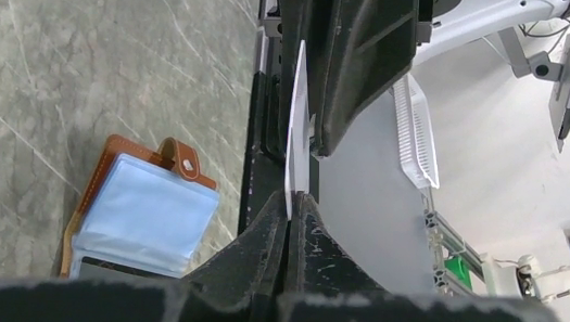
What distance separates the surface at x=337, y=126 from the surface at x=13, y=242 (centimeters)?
Just about 23.2 cm.
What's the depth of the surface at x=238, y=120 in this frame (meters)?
It's about 0.517 m away.
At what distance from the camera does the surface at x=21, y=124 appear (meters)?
About 0.318 m.
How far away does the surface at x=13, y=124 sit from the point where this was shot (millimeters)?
That's 314 mm.
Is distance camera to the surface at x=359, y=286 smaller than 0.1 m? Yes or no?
yes
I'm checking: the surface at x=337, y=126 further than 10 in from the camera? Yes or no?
no
